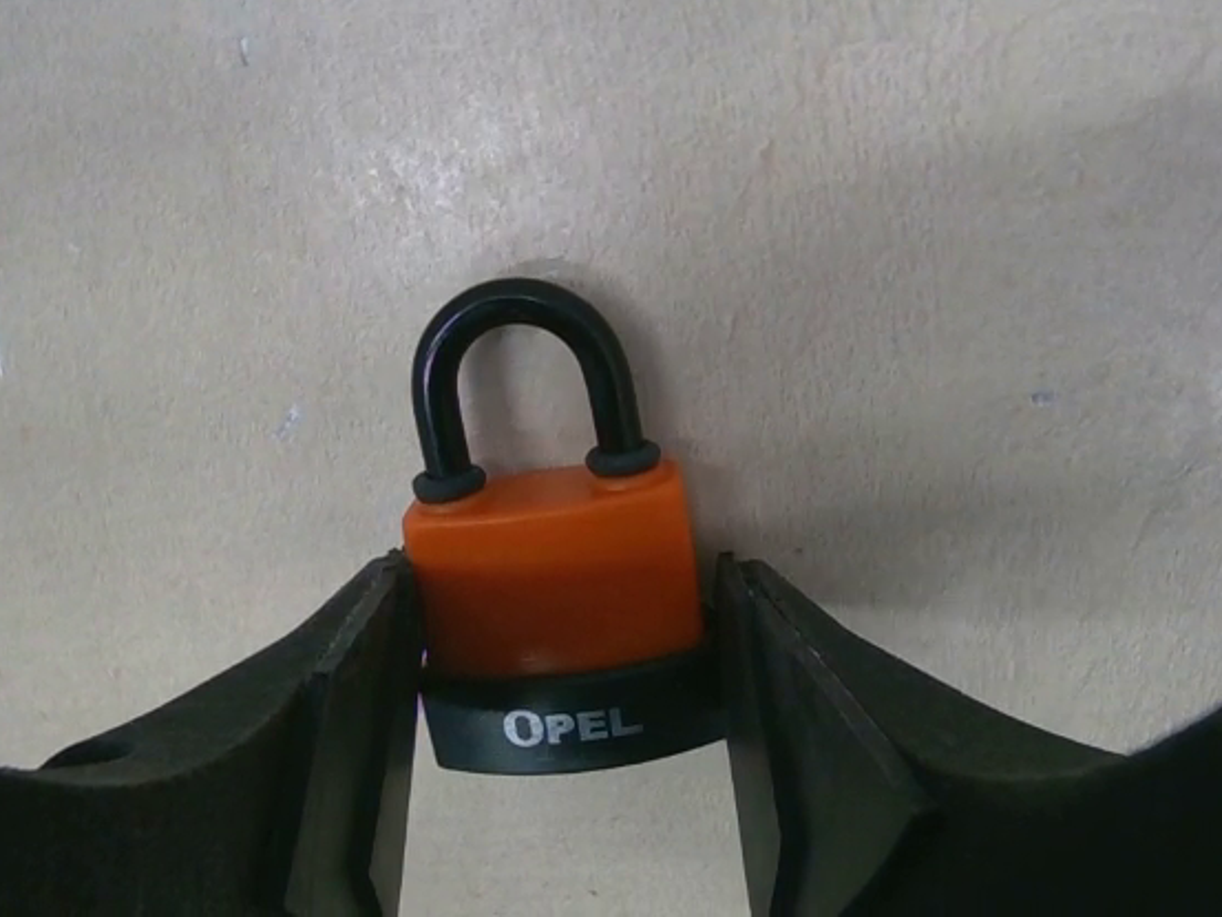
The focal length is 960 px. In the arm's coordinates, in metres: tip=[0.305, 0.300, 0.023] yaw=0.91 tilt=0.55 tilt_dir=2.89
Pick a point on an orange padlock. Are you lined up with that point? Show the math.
Orange padlock: pixel (569, 672)
Where the gripper would land: (577, 569)
Gap right in the image: about 0.002 m
Gap up in the image: about -0.010 m
Image right, in the arm's axes = (cos(yaw), sin(yaw)) = (cos(0.91), sin(0.91)) = (0.614, 0.790)
Image up, in the arm's axes = (-sin(yaw), cos(yaw)) = (-0.790, 0.614)
Move = gap right * image right + gap up * image up = 0.002 * (0.614, 0.790) + (-0.010) * (-0.790, 0.614) = (0.009, -0.005) m
Target = tip + move = (0.305, 0.300) + (0.009, -0.005) = (0.314, 0.295) m
Length of the move = sqrt(0.009^2 + (-0.005)^2) = 0.010 m
Lined up (within 0.02 m)? 0.010 < 0.02, so yes
